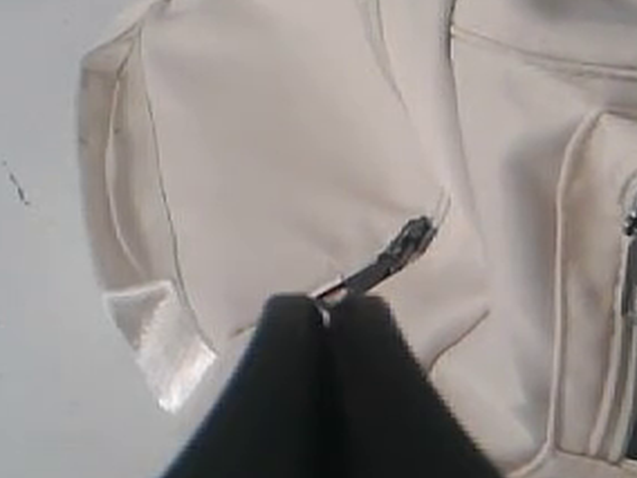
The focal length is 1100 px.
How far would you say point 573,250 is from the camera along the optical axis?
22.6 centimetres

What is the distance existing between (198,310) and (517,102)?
153 mm

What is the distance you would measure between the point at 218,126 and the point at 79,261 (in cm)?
9.4

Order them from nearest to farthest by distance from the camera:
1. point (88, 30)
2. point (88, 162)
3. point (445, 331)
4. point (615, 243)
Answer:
point (615, 243)
point (445, 331)
point (88, 162)
point (88, 30)

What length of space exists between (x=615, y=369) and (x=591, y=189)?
0.132 feet

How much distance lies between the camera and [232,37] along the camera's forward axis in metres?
0.40

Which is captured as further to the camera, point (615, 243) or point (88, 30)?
point (88, 30)

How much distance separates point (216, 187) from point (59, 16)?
1.051ft

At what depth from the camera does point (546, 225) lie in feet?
0.75

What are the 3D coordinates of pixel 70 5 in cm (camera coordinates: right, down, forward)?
(-14.9, -13.9, 64.9)

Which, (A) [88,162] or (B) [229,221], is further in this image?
(A) [88,162]

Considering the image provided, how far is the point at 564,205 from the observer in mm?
223

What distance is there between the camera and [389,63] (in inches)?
10.75

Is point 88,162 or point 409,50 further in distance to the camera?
point 88,162

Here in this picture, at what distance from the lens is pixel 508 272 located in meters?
0.24

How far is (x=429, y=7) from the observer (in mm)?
248

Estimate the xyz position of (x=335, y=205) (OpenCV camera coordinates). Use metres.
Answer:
(0.005, -0.010, 0.331)

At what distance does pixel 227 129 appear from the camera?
0.37 meters

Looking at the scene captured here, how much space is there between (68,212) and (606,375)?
27.9cm

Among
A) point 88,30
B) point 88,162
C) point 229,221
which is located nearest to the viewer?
point 229,221

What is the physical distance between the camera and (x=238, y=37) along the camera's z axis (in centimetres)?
40.0

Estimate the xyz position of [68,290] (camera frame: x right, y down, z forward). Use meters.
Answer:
(-0.094, 0.019, 0.421)
